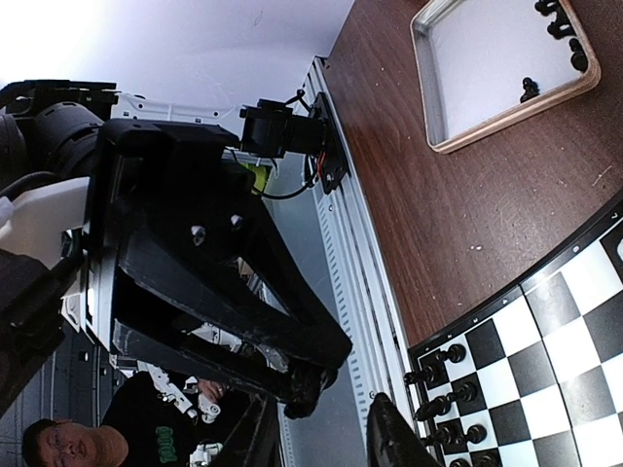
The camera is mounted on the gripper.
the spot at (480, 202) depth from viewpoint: 24.7 cm.
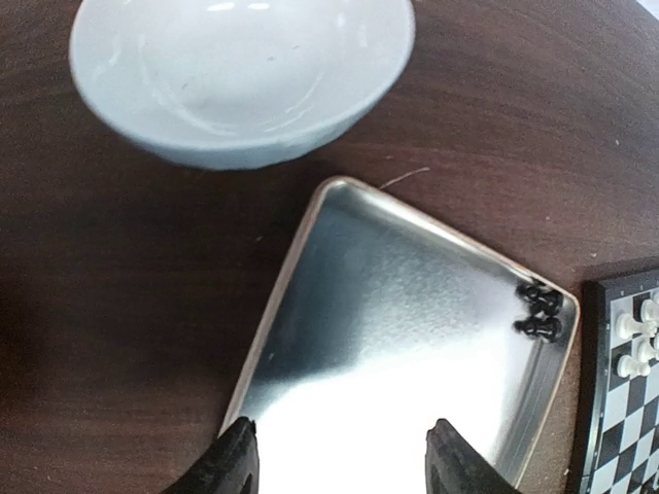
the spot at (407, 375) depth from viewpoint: 16.1 cm.
